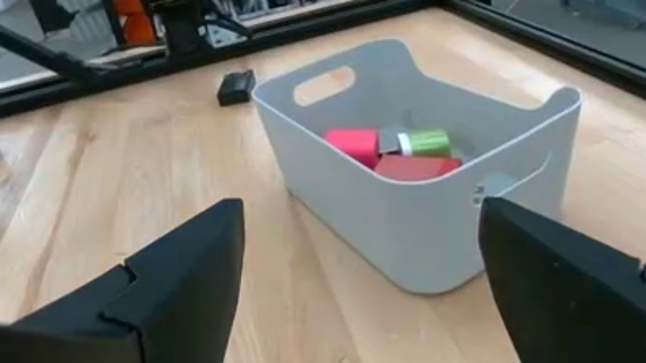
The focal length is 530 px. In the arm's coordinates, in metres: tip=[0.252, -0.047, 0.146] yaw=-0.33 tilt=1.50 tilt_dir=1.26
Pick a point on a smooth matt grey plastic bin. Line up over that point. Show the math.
Smooth matt grey plastic bin: pixel (407, 222)
Going straight down, the gripper lands: below the picture
Offset right in the picture ≈ 0.020 m
Offset up in the picture ≈ 0.125 m
Picture right, in the arm's axes = (cos(yaw), sin(yaw)) = (cos(-0.33), sin(-0.33)) = (0.946, -0.324)
Picture up, in the arm's axes = (-sin(yaw), cos(yaw)) = (0.324, 0.946)
Move = offset right * picture right + offset up * picture up = 0.020 * (0.946, -0.324) + 0.125 * (0.324, 0.946) = (0.059, 0.112) m
New position = tip + move = (0.252, -0.047) + (0.059, 0.112) = (0.311, 0.065) m
Length of the move = sqrt(0.059^2 + 0.112^2) = 0.127 m
Lined up to begin with (within 0.02 m)? 0.127 >= 0.02, so no
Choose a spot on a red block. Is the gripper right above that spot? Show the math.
Red block: pixel (357, 141)
Going straight down, the gripper lands: below the picture
Offset right in the picture ≈ 0.003 m
Offset up in the picture ≈ 0.259 m
Picture right, in the arm's axes = (cos(yaw), sin(yaw)) = (cos(-0.33), sin(-0.33)) = (0.946, -0.324)
Picture up, in the arm's axes = (-sin(yaw), cos(yaw)) = (0.324, 0.946)
Move = offset right * picture right + offset up * picture up = 0.003 * (0.946, -0.324) + 0.259 * (0.324, 0.946) = (0.087, 0.244) m
New position = tip + move = (0.252, -0.047) + (0.087, 0.244) = (0.339, 0.197) m
Length of the move = sqrt(0.087^2 + 0.244^2) = 0.259 m
Lined up (within 0.02 m)? 0.259 >= 0.02, so no
